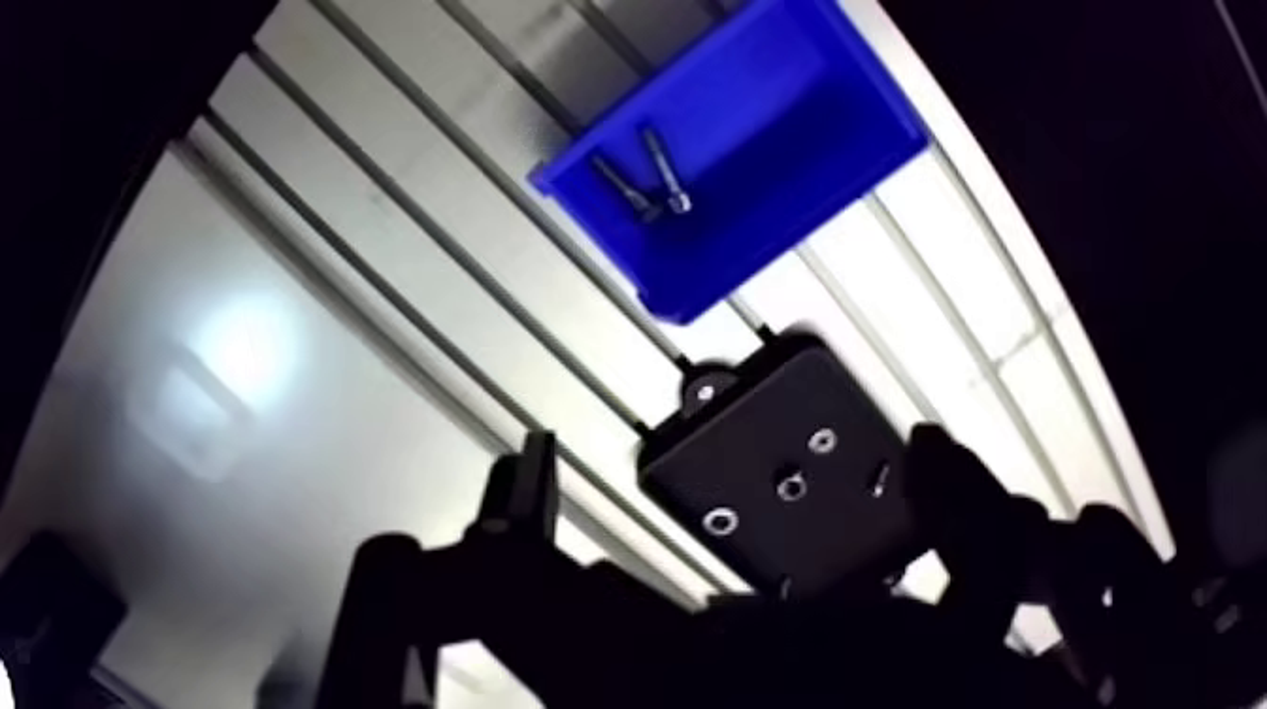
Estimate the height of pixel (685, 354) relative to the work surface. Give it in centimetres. 0.0 cm
